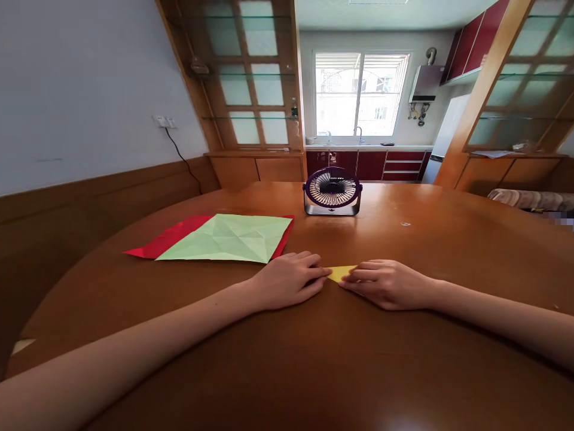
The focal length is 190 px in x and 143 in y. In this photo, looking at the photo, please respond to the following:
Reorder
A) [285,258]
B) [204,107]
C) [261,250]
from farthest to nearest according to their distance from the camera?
1. [204,107]
2. [261,250]
3. [285,258]

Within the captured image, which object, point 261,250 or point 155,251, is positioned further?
point 155,251

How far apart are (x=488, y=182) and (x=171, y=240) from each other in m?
2.299

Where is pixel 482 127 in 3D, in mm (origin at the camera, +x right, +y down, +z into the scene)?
(1700, -1027, 1369)

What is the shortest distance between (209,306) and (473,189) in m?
2.202

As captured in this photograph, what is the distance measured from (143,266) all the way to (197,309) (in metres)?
0.234

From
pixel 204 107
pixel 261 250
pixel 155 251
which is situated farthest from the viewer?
pixel 204 107

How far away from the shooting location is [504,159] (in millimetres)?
1313

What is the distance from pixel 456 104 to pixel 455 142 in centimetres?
116.1

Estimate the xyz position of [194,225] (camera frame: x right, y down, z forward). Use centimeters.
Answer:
(-23.2, 3.7, 55.5)

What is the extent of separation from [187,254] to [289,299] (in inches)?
10.28

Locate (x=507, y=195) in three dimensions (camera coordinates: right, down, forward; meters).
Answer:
(1.579, -0.190, 1.088)

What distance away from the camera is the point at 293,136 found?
6.039ft

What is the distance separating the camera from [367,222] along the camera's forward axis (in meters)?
0.560

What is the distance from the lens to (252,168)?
184.5 centimetres

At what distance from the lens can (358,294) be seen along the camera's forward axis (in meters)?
0.267

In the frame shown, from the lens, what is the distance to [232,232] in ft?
1.622

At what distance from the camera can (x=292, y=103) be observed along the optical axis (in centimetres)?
160.0

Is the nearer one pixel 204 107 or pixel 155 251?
pixel 155 251

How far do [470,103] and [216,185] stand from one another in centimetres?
250.5

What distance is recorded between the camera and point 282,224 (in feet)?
1.652

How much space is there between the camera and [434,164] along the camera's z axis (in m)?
2.133
